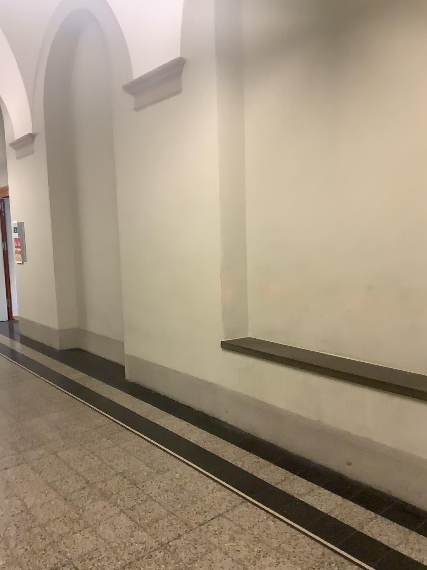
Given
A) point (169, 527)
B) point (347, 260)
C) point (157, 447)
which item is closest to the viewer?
point (169, 527)

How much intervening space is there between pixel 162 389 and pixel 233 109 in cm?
270

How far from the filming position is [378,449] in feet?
9.37

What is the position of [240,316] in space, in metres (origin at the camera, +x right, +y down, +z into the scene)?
(0.24, 0.32, 4.05)

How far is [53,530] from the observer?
2537 millimetres

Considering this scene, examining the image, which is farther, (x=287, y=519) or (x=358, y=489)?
(x=358, y=489)

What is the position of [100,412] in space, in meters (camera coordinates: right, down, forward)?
(-1.01, 1.19, 4.22)

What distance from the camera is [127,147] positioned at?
4.83 m

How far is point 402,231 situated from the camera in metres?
2.91

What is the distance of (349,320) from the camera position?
10.7ft

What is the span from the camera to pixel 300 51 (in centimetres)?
336

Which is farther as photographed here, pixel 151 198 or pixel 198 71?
pixel 151 198

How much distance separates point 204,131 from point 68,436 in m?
2.68

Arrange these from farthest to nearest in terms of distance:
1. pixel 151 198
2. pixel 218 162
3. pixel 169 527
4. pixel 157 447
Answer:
1. pixel 151 198
2. pixel 218 162
3. pixel 157 447
4. pixel 169 527

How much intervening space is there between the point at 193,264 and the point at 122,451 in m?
1.62

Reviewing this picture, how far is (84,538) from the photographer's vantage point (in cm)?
246

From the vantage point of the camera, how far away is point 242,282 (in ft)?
13.2

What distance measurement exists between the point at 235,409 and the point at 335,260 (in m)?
1.49

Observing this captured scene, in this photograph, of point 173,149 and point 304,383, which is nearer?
point 304,383

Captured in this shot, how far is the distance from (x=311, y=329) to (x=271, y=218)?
0.92 m

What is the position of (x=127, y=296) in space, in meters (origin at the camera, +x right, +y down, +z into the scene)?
(-0.90, 0.18, 4.93)

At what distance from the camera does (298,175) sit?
349 cm

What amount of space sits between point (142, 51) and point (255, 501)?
3909 mm
